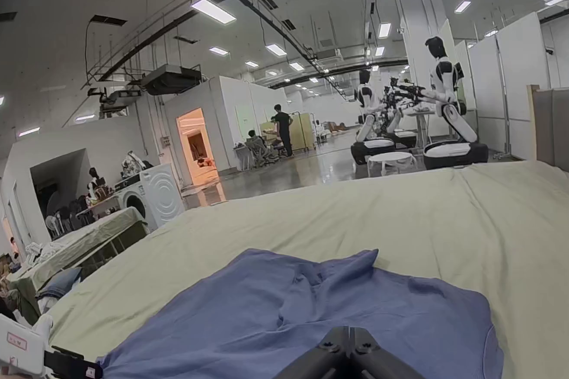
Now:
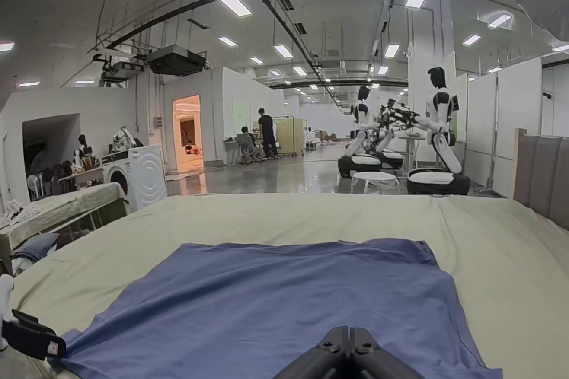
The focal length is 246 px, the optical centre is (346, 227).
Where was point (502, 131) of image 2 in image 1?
[511, 93]
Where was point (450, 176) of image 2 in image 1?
[467, 146]
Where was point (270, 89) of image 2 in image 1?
[270, 89]
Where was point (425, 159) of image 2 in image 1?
[438, 133]
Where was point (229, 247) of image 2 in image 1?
[249, 254]
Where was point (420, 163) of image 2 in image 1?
[434, 138]
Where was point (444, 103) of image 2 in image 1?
[448, 72]
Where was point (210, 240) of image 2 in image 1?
[227, 248]
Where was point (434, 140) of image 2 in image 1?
[445, 111]
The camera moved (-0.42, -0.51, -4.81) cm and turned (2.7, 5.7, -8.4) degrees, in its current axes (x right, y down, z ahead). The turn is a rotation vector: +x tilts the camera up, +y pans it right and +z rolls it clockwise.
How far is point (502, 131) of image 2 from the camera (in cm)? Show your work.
In image 1: (511, 93)
Lens distortion: too large to triangulate
Depth ≈ 271.7 cm
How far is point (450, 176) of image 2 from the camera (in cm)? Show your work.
In image 1: (467, 146)
Lens distortion: too large to triangulate
Depth ≈ 252.2 cm
